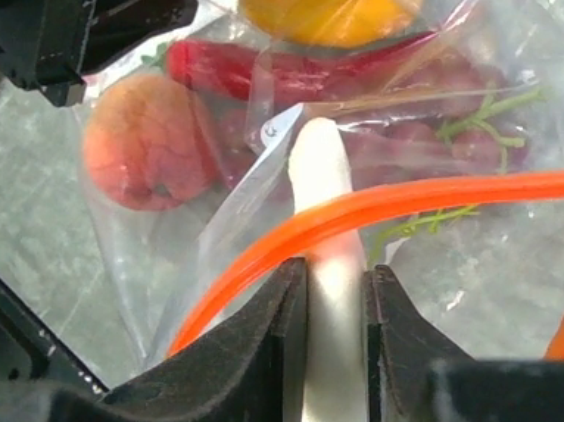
(1) Which object, the spot at pixel 466,88 or the spot at pixel 340,393, has more distance to the camera?
Solution: The spot at pixel 466,88
(2) Need depth of the spot at pixel 170,230 from the camera. Use centimeters.
Solution: Roughly 34.6 cm
(3) I want to know how far the spot at pixel 467,165 is from the spot at pixel 170,230. Use centimeters.
Solution: Roughly 16.5 cm
(4) How far back from the lens is the spot at pixel 467,165? Use centimeters.
Solution: Roughly 25.3 cm
(5) Depth reading at the spot at pixel 100,178? Use centimeters.
Solution: Roughly 30.9 cm
(6) How far from the camera would you say the spot at pixel 136,131 is? Use centimeters.
Solution: Roughly 29.6 cm
(7) I'm wondering how far the spot at pixel 466,88 is from the spot at pixel 136,131. Use centimeters.
Solution: Roughly 14.7 cm
